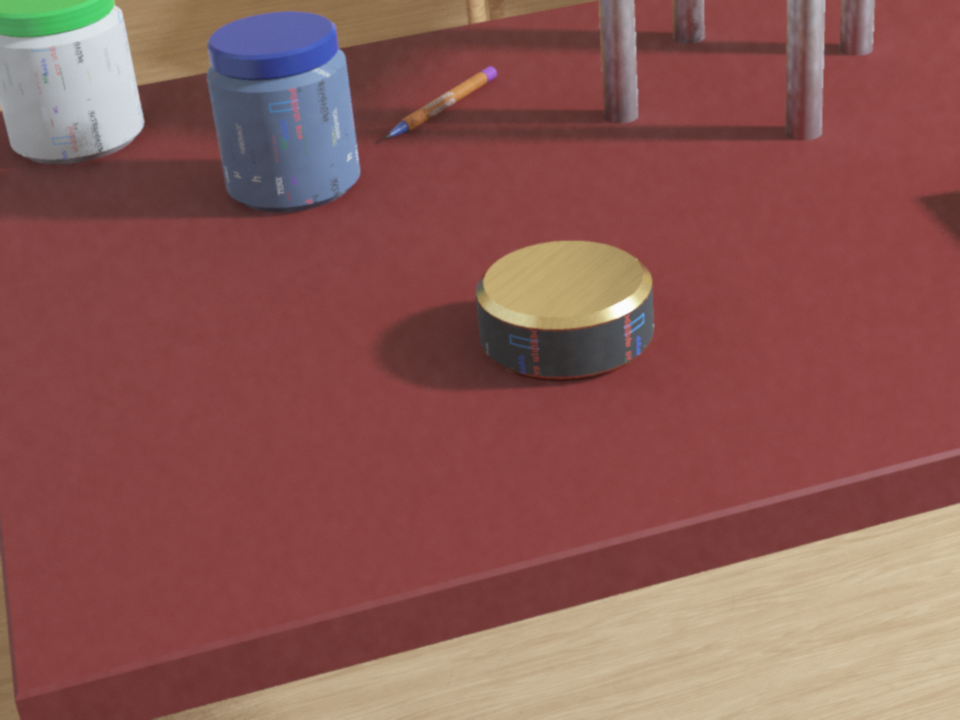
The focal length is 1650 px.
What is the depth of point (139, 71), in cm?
310.0
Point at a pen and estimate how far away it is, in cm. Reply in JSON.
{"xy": [443, 101], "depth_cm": 107.3}
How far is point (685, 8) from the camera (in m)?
1.133
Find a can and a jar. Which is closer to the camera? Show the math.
Can: pixel (565, 310), depth ≈ 76.7 cm
Jar: pixel (282, 111), depth ≈ 92.7 cm
Depths: 76.7 < 92.7
Closer to the camera: can
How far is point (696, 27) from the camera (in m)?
1.140
